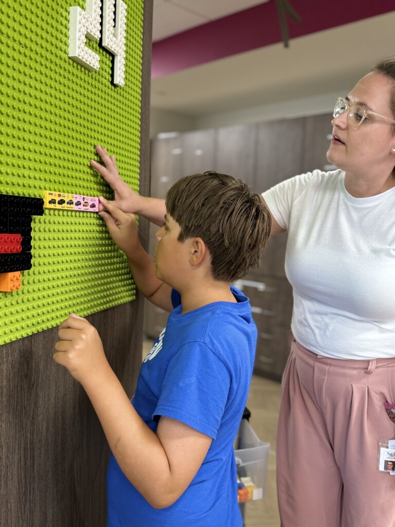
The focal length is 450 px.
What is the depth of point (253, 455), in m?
1.496
